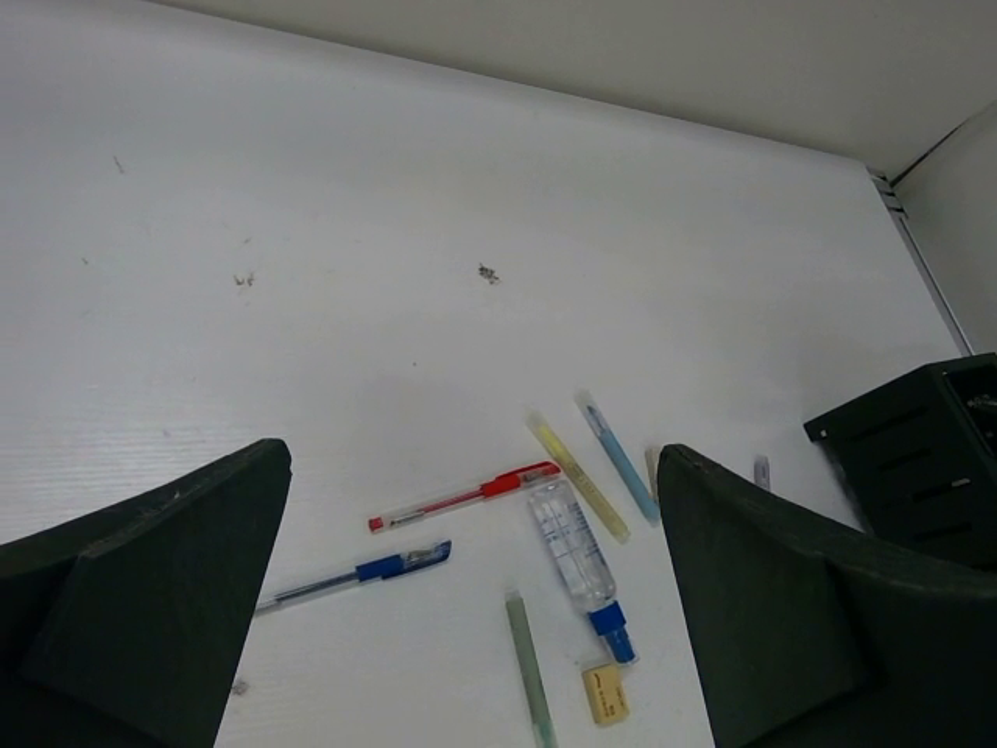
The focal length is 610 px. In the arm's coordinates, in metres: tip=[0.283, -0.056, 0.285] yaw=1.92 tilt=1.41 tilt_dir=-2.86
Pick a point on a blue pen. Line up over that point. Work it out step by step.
Blue pen: at (396, 564)
Going straight down, the gripper lands at: (329, 615)
Error right in the picture ≈ 0.037 m
Error up in the picture ≈ 0.032 m
Picture right, in the arm's axes = (cos(yaw), sin(yaw)) = (cos(1.92), sin(1.92)) = (-0.342, 0.940)
Picture up, in the arm's axes = (-sin(yaw), cos(yaw)) = (-0.940, -0.342)
Move = error right * picture right + error up * picture up = 0.037 * (-0.342, 0.940) + 0.032 * (-0.940, -0.342) = (-0.043, 0.024) m
Goal = tip + move = (0.283, -0.056) + (-0.043, 0.024) = (0.240, -0.032) m
Distance to move = sqrt((-0.043)^2 + 0.024^2) = 0.049 m
Lined up already (within 0.02 m)? 0.049 >= 0.02, so no
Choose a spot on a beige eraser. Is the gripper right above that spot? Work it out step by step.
Beige eraser: at (608, 700)
Going straight down, the gripper lands at: (329, 615)
Error right in the picture ≈ 0.184 m
Error up in the picture ≈ -0.045 m
Picture right, in the arm's axes = (cos(yaw), sin(yaw)) = (cos(1.92), sin(1.92)) = (-0.342, 0.940)
Picture up, in the arm's axes = (-sin(yaw), cos(yaw)) = (-0.940, -0.342)
Move = error right * picture right + error up * picture up = 0.184 * (-0.342, 0.940) + (-0.045) * (-0.940, -0.342) = (-0.021, 0.188) m
Goal = tip + move = (0.283, -0.056) + (-0.021, 0.188) = (0.262, 0.132) m
Distance to move = sqrt((-0.021)^2 + 0.188^2) = 0.189 m
Lined up (within 0.02 m)? 0.189 >= 0.02, so no
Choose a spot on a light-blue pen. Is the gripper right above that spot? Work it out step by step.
Light-blue pen: at (586, 404)
Going straight down, the gripper lands at: (329, 615)
Error right in the picture ≈ 0.186 m
Error up in the picture ≈ 0.176 m
Picture right, in the arm's axes = (cos(yaw), sin(yaw)) = (cos(1.92), sin(1.92)) = (-0.342, 0.940)
Picture up, in the arm's axes = (-sin(yaw), cos(yaw)) = (-0.940, -0.342)
Move = error right * picture right + error up * picture up = 0.186 * (-0.342, 0.940) + 0.176 * (-0.940, -0.342) = (-0.229, 0.115) m
Goal = tip + move = (0.283, -0.056) + (-0.229, 0.115) = (0.054, 0.059) m
Distance to move = sqrt((-0.229)^2 + 0.115^2) = 0.256 m
Lined up (within 0.02 m)? 0.256 >= 0.02, so no
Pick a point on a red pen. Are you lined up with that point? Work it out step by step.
Red pen: at (503, 483)
Going straight down, the gripper lands at: (329, 615)
Error right in the picture ≈ 0.112 m
Error up in the picture ≈ 0.097 m
Picture right, in the arm's axes = (cos(yaw), sin(yaw)) = (cos(1.92), sin(1.92)) = (-0.342, 0.940)
Picture up, in the arm's axes = (-sin(yaw), cos(yaw)) = (-0.940, -0.342)
Move = error right * picture right + error up * picture up = 0.112 * (-0.342, 0.940) + 0.097 * (-0.940, -0.342) = (-0.129, 0.072) m
Goal = tip + move = (0.283, -0.056) + (-0.129, 0.072) = (0.154, 0.016) m
Distance to move = sqrt((-0.129)^2 + 0.072^2) = 0.148 m
Lined up (within 0.02 m)? 0.148 >= 0.02, so no
